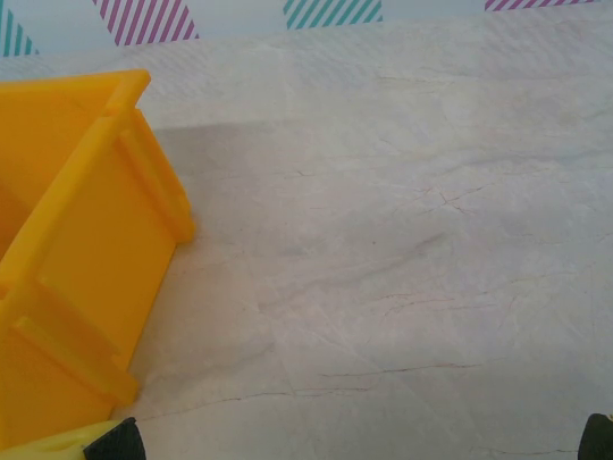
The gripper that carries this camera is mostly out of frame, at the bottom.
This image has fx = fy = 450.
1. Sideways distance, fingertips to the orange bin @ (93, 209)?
Left: 9.8 centimeters
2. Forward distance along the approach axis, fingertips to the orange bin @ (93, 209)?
8.8 centimeters
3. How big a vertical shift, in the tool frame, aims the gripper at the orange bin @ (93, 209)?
Up: 2.2 centimeters
